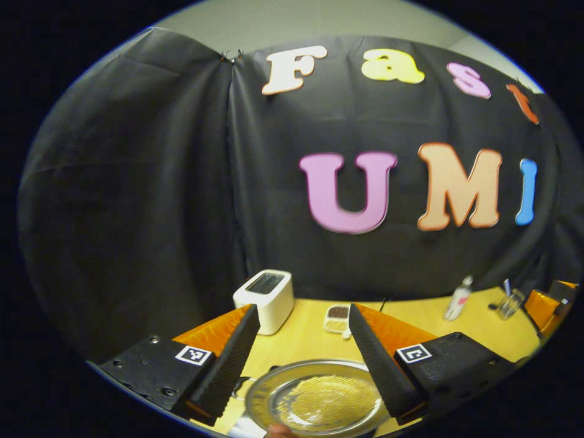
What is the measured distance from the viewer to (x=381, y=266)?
598mm

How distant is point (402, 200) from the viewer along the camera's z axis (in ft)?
1.672

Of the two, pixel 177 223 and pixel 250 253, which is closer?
pixel 177 223

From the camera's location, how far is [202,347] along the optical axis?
0.244ft

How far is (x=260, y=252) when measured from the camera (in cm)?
77.7

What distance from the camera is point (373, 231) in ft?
1.874

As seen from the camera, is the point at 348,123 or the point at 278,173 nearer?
the point at 348,123

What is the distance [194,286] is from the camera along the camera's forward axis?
51.4 centimetres

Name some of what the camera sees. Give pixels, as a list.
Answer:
- steel pot (316, 398)

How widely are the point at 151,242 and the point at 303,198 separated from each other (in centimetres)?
47.8

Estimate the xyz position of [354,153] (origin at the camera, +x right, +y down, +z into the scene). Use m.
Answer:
(0.182, -0.221, 0.526)

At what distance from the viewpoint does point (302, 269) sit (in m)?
0.710

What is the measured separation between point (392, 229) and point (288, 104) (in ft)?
1.903

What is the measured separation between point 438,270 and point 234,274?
789 mm

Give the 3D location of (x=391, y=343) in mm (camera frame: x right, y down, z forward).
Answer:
(52, 75, 73)

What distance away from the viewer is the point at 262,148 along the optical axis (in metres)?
0.641

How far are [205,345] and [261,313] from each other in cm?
49.0
